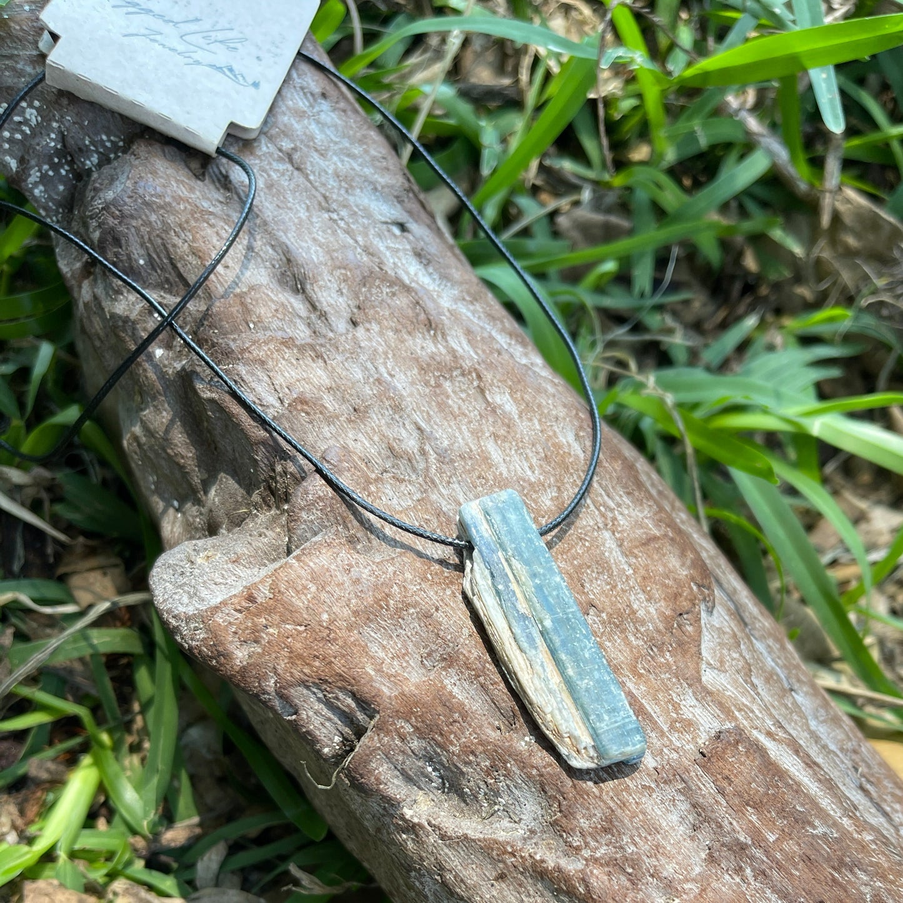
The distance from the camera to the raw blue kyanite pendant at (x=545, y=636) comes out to 0.189 meters.
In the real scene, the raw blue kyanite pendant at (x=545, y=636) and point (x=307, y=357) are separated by 0.062 meters, point to point.
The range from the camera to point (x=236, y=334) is 0.205 meters.
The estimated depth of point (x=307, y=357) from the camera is 0.204 meters.
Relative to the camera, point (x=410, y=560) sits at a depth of 0.193 meters.
